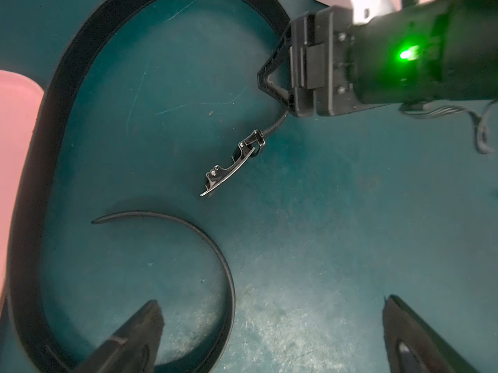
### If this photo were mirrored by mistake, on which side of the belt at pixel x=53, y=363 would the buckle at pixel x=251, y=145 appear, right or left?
left

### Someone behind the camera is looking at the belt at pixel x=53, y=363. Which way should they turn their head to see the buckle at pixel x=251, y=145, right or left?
right

